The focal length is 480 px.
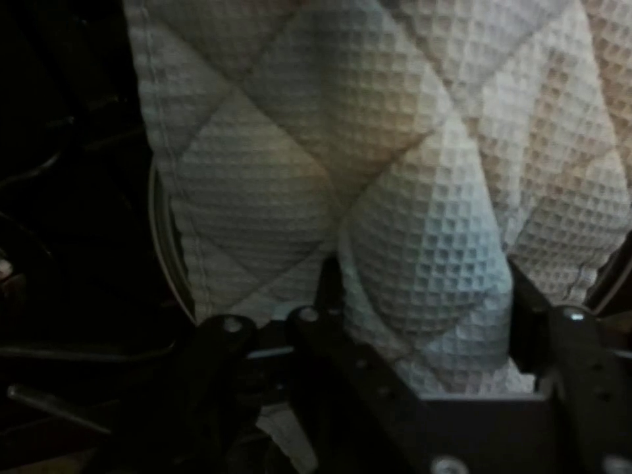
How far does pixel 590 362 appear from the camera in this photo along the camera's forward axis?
9.7cm

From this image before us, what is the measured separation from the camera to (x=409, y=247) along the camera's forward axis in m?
0.135

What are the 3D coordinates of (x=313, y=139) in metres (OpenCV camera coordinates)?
(-0.001, -0.029, 0.144)

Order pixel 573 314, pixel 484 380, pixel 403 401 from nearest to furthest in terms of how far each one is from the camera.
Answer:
pixel 403 401 → pixel 573 314 → pixel 484 380

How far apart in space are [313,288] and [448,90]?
79mm

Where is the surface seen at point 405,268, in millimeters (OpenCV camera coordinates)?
(26, 9, 138)

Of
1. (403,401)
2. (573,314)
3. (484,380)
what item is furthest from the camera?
(484,380)

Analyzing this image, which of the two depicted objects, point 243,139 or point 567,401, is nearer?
point 567,401

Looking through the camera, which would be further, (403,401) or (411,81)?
(411,81)

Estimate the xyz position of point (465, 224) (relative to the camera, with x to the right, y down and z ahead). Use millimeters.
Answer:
(41, -4, 132)

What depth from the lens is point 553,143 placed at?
0.145 m

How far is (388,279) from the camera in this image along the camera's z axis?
141mm

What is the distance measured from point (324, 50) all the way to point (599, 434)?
0.107 meters

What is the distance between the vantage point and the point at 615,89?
0.144 metres

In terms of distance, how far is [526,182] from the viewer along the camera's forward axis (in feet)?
0.482

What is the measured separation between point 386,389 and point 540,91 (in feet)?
0.330

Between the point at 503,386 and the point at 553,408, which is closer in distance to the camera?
the point at 553,408

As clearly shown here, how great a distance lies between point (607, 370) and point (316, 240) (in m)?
0.090

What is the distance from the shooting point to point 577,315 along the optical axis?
4.83 inches

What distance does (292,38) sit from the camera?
13.2 cm

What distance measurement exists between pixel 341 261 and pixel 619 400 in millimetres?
83

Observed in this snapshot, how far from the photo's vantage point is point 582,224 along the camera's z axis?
0.156 meters

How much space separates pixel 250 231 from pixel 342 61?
6.2 centimetres
